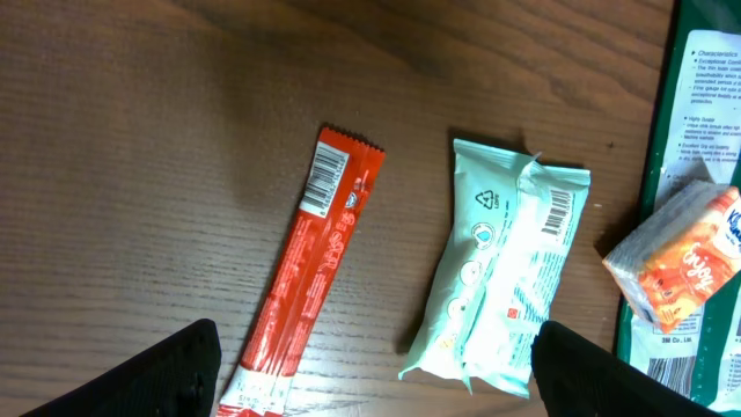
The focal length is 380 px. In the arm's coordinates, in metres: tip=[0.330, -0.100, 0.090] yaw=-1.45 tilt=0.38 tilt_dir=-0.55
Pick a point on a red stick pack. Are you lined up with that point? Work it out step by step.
Red stick pack: at (345, 166)
Going straight down, the gripper lands at: (325, 249)
Gap right in the picture ≈ 0.010 m
Gap up in the picture ≈ 0.040 m
Picture right, in the arm's axes = (cos(yaw), sin(yaw)) = (cos(-1.45), sin(-1.45)) = (0.121, -0.993)
Picture up, in the arm's axes = (-sin(yaw), cos(yaw)) = (0.993, 0.121)
Move = gap right × picture right + gap up × picture up = 0.010 × (0.121, -0.993) + 0.040 × (0.993, 0.121) = (0.041, -0.005) m
Target = tip + move = (0.330, -0.100) + (0.041, -0.005) = (0.371, -0.105) m
Distance to move = √(0.041² + (-0.005)²) = 0.041 m
Lined up (within 0.02 m)? 0.041 ≥ 0.02, so no
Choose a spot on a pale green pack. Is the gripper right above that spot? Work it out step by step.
Pale green pack: at (521, 198)
Going straight down, the gripper lands at: (325, 249)
Gap right in the picture ≈ 0.094 m
Gap up in the picture ≈ 0.025 m
Picture right, in the arm's axes = (cos(yaw), sin(yaw)) = (cos(-1.45), sin(-1.45)) = (0.121, -0.993)
Picture up, in the arm's axes = (-sin(yaw), cos(yaw)) = (0.993, 0.121)
Move = gap right × picture right + gap up × picture up = 0.094 × (0.121, -0.993) + 0.025 × (0.993, 0.121) = (0.036, -0.090) m
Target = tip + move = (0.330, -0.100) + (0.036, -0.090) = (0.366, -0.190) m
Distance to move = √(0.036² + (-0.090)²) = 0.097 m
Lined up (within 0.02 m)? 0.097 ≥ 0.02, so no
